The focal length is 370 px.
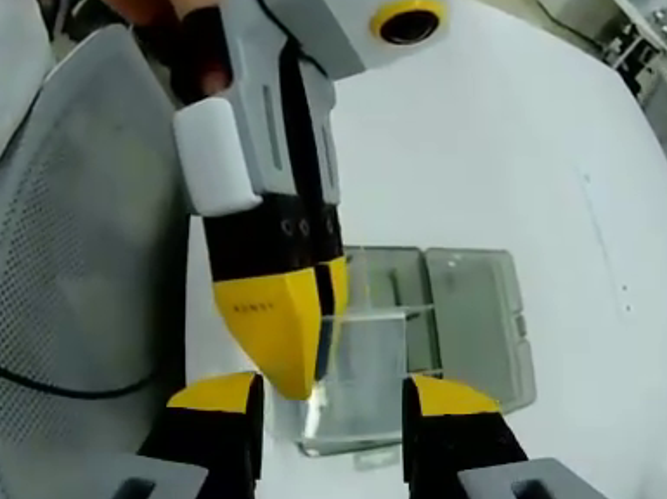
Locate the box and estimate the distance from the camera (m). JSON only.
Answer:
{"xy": [430, 311], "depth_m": 0.288}

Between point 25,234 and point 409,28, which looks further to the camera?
point 25,234

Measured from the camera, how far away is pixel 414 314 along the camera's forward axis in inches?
12.05

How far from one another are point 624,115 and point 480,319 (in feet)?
2.763

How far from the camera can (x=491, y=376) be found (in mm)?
305

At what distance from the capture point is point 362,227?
13.71 inches

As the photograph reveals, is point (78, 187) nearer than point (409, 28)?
No

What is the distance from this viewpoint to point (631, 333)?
16.23 inches

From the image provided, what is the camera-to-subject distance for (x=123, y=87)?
0.220 meters

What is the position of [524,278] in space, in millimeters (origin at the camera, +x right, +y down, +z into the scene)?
(220, 37, 384)

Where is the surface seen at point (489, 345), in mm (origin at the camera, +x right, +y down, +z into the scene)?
(146, 93, 317)

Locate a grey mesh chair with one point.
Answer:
[58,293]

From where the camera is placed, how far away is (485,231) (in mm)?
391

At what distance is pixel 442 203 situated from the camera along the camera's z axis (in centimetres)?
38.7

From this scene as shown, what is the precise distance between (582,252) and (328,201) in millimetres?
459

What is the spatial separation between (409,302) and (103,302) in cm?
24.3

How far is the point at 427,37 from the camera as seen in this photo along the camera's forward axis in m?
0.117

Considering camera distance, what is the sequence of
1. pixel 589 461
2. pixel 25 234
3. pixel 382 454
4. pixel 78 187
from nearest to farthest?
pixel 25 234
pixel 78 187
pixel 382 454
pixel 589 461

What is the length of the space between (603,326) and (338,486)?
40.0 cm
